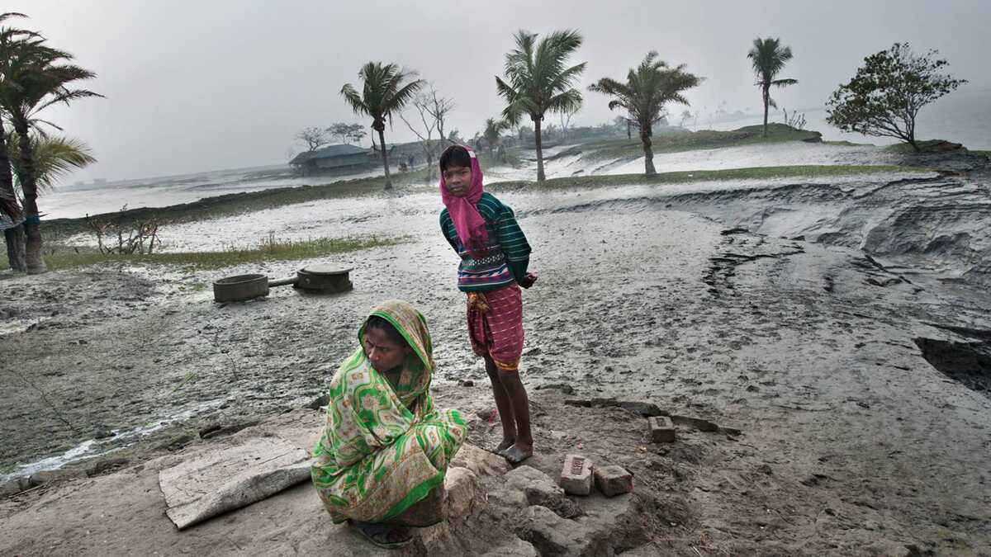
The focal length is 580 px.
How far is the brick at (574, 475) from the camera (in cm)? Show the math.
Endpoints: (576, 454), (576, 495)
Physical size ~ 22.0 cm
Size in the image = 495 - 454 = 41 px
Distance = focal length * physical size / size in the image = 580 * 22.0 / 41 = 311.2 cm
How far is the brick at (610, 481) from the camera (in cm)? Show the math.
Endpoints: (593, 481), (633, 481)
Physical size ~ 20.7 cm
Size in the image = 633 - 593 = 40 px
Distance = focal length * physical size / size in the image = 580 * 20.7 / 40 = 300.1 cm
